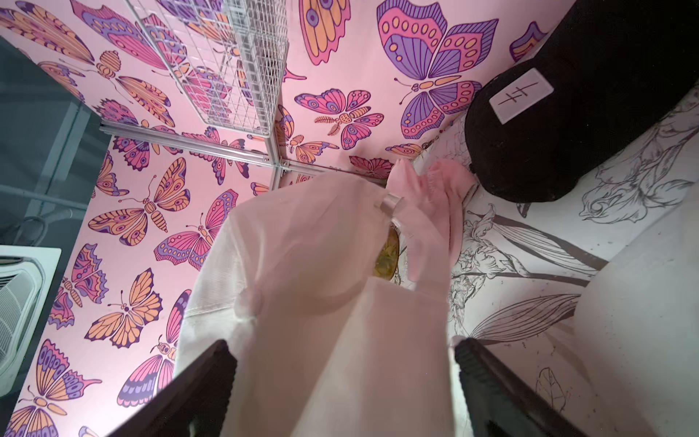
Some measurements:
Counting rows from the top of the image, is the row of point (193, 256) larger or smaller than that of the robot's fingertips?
The row number is smaller for point (193, 256).
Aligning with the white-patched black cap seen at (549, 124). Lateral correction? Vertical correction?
That's 19.7 cm to the right and 5.5 cm up.
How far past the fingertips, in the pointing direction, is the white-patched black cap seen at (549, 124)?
Close to 18.7 cm.
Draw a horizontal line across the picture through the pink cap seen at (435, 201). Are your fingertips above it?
No.
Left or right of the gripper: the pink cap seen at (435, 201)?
Right!
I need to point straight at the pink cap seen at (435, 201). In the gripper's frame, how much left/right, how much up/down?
The in-plane displacement from the gripper axis to the pink cap seen at (435, 201) amounts to 15.3 cm to the right and 7.8 cm down.
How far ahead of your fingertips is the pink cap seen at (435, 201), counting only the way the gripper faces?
Still 31.8 cm.
